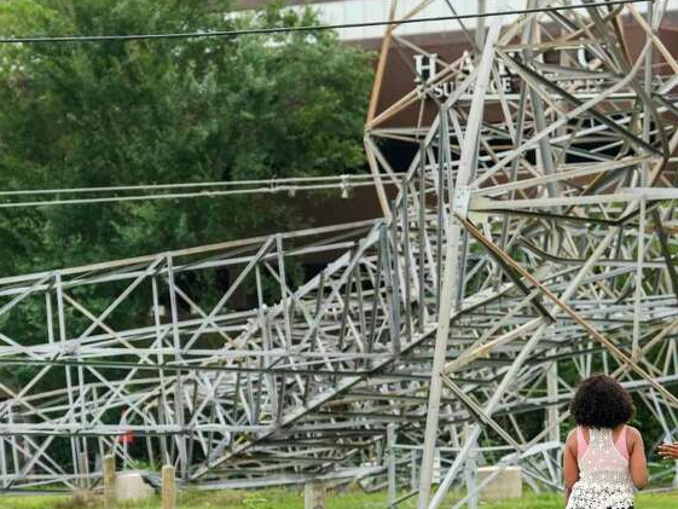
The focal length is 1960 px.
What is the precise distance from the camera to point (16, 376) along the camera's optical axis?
5382 cm

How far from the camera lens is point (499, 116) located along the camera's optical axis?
49.6 metres

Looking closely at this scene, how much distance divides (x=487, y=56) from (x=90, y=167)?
114ft

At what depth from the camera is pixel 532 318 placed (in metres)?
29.4

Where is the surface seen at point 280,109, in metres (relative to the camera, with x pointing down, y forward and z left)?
(-4.17, 56.59, 1.66)

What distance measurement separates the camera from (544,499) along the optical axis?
1335 inches

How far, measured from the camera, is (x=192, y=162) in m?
55.5

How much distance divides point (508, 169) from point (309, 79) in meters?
27.8

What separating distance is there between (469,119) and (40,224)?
117 ft

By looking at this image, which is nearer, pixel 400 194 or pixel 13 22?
pixel 400 194

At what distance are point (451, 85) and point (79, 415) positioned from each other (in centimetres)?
2174

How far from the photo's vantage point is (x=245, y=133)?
56.0m

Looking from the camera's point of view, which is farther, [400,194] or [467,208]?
[400,194]

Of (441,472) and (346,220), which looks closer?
(441,472)

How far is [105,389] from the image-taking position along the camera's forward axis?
4449 cm

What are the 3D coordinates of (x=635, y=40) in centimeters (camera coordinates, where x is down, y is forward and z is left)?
(-528, 4807, -730)

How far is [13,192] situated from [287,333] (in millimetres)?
16804

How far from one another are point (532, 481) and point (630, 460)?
77.4 feet

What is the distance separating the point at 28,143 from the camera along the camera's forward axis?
5760 cm

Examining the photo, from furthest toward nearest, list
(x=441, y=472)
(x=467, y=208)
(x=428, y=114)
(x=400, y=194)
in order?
(x=428, y=114), (x=441, y=472), (x=400, y=194), (x=467, y=208)

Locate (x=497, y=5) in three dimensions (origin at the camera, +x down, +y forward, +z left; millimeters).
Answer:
(-3098, 24310, -1966)

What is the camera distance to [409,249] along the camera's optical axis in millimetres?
28908

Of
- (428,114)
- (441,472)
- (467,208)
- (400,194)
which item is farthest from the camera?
(428,114)
